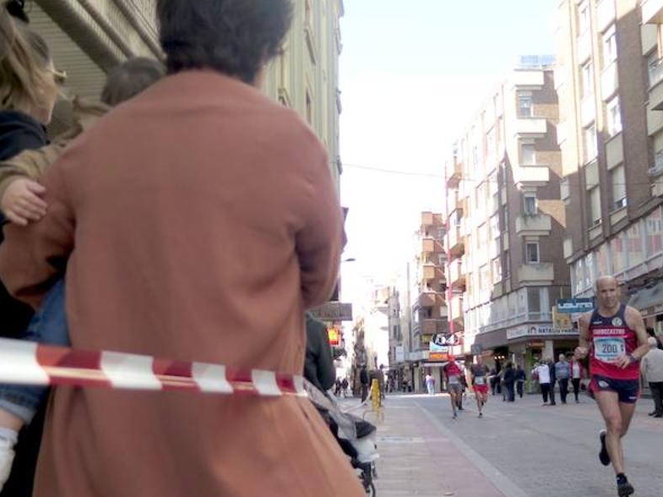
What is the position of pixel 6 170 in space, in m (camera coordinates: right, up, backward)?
(-0.66, 0.16, -1.82)

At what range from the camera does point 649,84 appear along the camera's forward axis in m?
31.8

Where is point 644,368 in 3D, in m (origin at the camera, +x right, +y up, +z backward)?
(6.74, -2.57, -19.05)

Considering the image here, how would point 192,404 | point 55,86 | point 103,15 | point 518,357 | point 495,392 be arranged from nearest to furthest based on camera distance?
point 192,404, point 55,86, point 103,15, point 495,392, point 518,357

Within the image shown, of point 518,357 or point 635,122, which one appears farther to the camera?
point 518,357

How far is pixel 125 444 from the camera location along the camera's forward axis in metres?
1.37

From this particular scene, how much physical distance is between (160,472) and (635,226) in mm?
34001

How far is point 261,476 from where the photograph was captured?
1379mm

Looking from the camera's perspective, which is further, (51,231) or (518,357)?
(518,357)

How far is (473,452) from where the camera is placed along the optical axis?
12.4 metres

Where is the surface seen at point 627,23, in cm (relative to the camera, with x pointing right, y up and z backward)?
(1123, 852, -3394)

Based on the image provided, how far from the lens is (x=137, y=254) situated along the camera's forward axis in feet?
4.73

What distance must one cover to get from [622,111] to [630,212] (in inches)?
155

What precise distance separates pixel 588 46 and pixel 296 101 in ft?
58.6

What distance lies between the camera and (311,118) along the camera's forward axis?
32655mm

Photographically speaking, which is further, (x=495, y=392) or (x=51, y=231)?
(x=495, y=392)

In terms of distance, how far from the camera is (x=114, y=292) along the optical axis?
4.77 feet

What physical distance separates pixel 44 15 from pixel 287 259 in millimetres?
6691

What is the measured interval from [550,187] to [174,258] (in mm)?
56769

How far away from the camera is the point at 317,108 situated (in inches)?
1401

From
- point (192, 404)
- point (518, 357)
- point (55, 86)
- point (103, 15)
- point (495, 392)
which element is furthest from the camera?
point (518, 357)

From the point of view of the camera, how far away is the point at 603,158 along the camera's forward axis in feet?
121

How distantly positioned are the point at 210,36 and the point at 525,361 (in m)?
55.1
